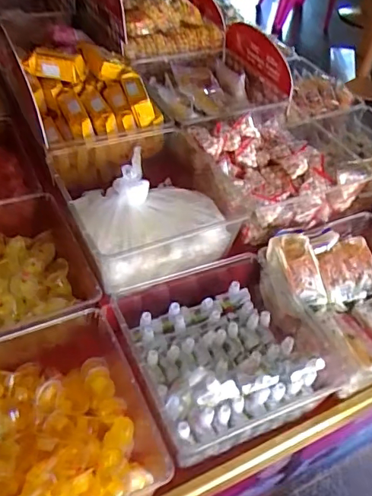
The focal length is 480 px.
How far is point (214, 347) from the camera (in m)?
0.77
